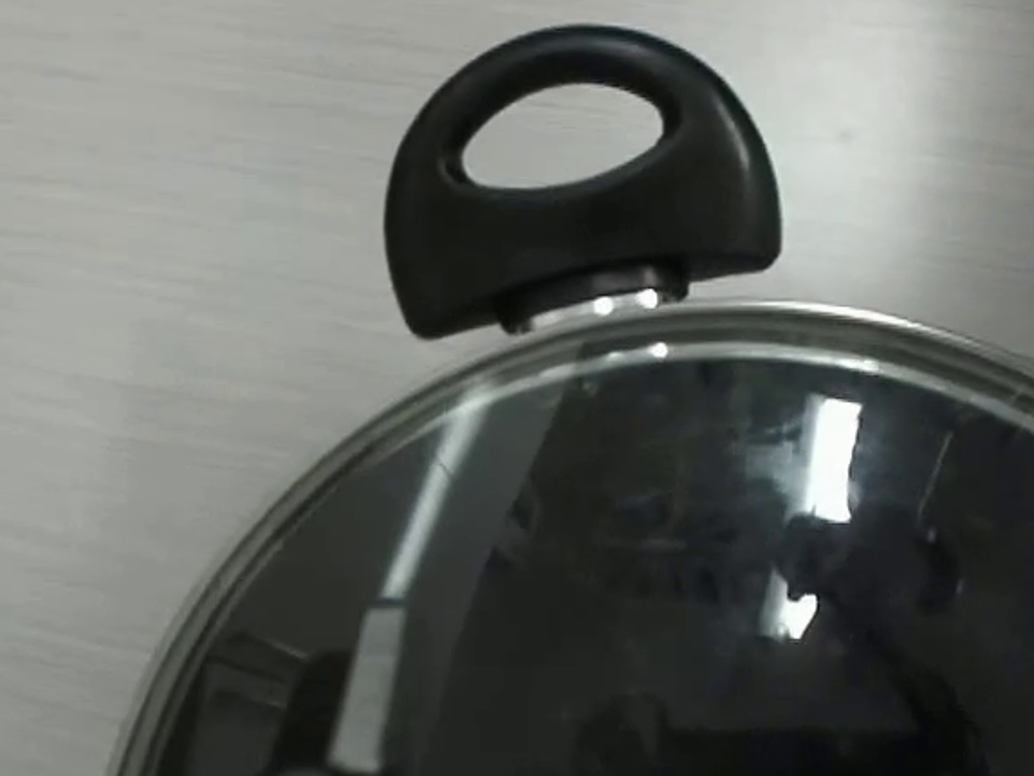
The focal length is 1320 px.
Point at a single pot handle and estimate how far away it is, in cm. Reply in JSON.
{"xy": [576, 237], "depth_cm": 27.3}
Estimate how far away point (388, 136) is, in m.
0.401
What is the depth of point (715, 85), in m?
0.270
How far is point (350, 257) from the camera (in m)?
0.398
